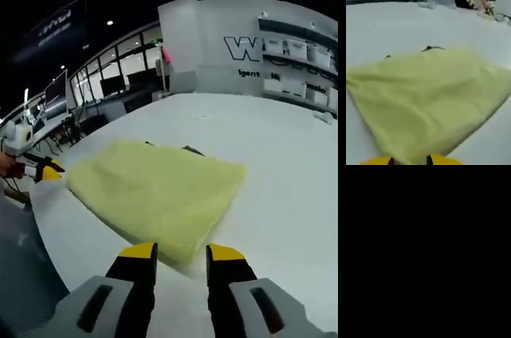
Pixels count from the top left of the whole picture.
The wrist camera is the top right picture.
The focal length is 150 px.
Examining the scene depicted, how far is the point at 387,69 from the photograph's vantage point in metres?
0.26

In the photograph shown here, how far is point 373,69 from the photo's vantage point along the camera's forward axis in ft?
0.82

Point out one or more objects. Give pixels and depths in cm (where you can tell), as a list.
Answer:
- template [429,47]
- garment [429,101]: 21.1 cm

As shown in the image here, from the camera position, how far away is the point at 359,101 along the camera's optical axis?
0.20m

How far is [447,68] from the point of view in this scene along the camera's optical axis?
11.79 inches

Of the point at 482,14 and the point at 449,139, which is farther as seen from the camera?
the point at 482,14

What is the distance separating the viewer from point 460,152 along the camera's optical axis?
0.561 feet

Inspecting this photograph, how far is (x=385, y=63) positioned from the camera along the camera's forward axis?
0.893 ft

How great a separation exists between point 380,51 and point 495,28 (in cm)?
94.2

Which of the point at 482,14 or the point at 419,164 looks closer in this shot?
the point at 419,164

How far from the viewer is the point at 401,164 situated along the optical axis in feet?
0.45

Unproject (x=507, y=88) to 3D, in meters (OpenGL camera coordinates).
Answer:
(0.188, -0.012, -0.310)

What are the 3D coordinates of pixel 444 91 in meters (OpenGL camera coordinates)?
(0.026, -0.014, -0.236)

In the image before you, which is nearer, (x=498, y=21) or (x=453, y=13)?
(x=453, y=13)

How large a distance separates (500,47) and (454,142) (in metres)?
0.54

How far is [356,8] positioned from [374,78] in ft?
2.52

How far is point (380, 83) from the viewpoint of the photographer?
0.23 m

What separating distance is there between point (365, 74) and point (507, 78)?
0.33m
